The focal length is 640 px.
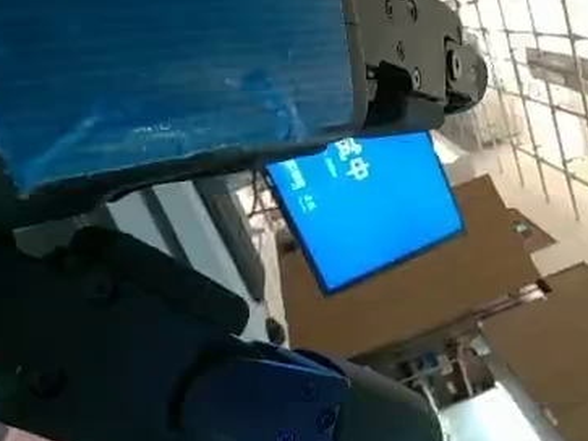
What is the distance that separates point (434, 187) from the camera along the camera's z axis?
4.548ft

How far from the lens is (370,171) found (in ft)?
4.37

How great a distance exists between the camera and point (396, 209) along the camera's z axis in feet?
4.49

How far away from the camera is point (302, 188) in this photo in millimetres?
1293
